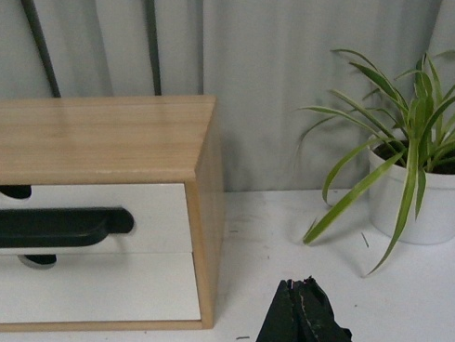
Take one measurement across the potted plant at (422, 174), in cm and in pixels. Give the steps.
Actual size ~ 28.4 cm
Opposite edges: (422, 57), (422, 243)
Apparent size = 243 - 57 = 186 px
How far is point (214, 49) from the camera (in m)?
0.549
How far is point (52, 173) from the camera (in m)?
0.324
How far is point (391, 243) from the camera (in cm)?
47.1
